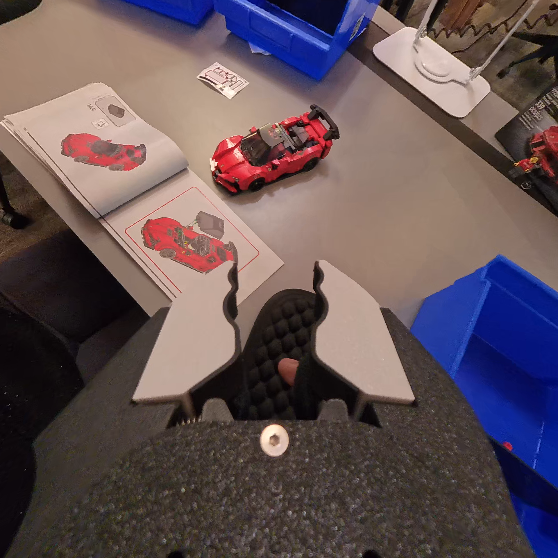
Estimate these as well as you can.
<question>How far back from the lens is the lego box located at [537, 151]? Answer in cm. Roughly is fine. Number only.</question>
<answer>39</answer>
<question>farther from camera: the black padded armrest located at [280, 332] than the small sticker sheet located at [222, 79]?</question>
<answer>No.</answer>
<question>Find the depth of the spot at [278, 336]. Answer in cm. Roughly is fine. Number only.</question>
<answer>25</answer>
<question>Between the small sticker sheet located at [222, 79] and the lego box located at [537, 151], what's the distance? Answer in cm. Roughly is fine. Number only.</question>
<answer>54</answer>
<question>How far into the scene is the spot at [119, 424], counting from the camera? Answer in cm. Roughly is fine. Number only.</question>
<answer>6</answer>
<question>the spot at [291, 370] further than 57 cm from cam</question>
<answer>No.</answer>
